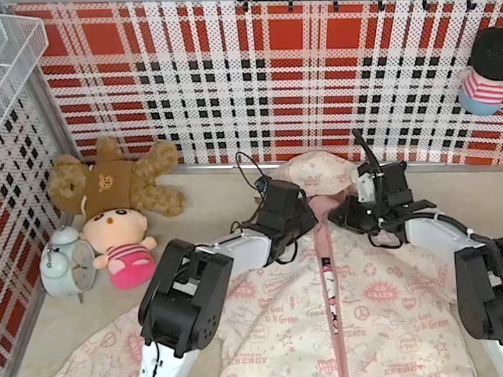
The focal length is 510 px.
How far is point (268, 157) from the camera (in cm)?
128.6
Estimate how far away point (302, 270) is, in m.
1.04
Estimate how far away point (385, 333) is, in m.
0.95
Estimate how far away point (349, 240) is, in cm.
108.8
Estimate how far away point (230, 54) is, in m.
1.05
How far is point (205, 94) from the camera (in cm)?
112.8
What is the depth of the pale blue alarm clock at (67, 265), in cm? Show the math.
Endpoints: (38, 265), (96, 265)
Actual span ≈ 11.4 cm
Span in pixels = 96 − 38 = 58 px
Depth = focal length × actual span / span in pixels = 510 × 11.4 / 58 = 100.2 cm
